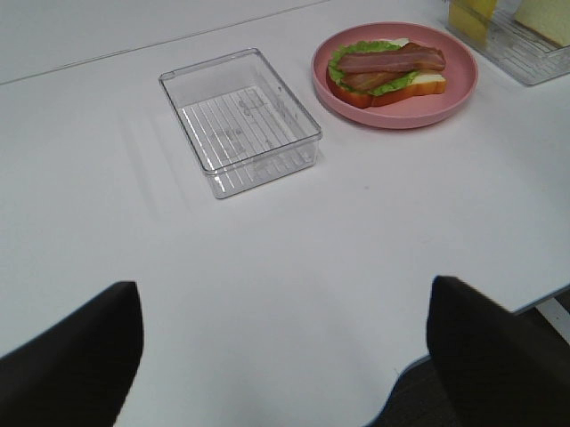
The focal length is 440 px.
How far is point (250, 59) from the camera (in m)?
0.570
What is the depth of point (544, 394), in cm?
7.2
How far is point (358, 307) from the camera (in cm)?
38.5
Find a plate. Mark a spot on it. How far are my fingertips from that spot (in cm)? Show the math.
Where the fingertips would meet: at (283, 309), depth ≈ 12.1 cm
Plate: at (416, 111), depth ≈ 54.8 cm
Forward = object depth - fingertip depth = 54.8 - 12.1 = 42.7 cm
Right of the fingertips ≈ 16.5 cm
Down from the fingertips ≈ -13.4 cm
Straight-line distance = √(forward² + right² + down²) = √(42.7² + 16.5² + (-13.4)²) = 47.7 cm
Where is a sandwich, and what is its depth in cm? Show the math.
Location: (378, 73)
Edge pixels: (327, 76), (440, 71)
Size in pixels = √((440 - 327)² + (76 - 71)²) = 113 px
Real size ≈ 14.6 cm
Distance from the camera = focal length · real size / size in pixels = 440 · 14.6 / 113 = 56.8 cm
